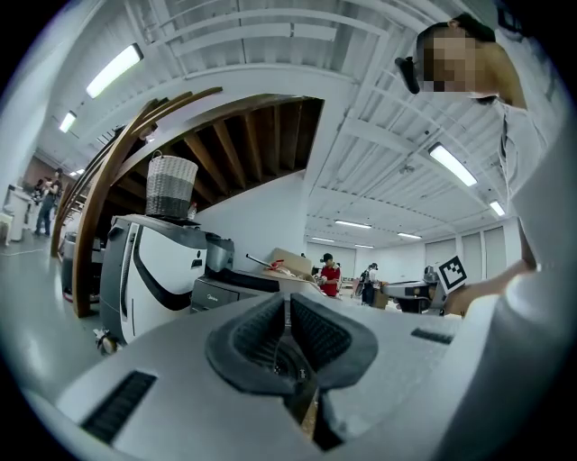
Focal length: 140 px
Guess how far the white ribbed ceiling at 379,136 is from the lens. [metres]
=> About 1.207 m
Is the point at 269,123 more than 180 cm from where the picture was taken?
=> No
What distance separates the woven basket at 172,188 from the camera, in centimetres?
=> About 74.8 cm
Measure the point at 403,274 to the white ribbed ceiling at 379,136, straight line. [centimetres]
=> About 663.1 cm
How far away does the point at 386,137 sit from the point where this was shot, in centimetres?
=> About 121.5 cm
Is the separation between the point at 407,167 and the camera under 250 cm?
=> Yes
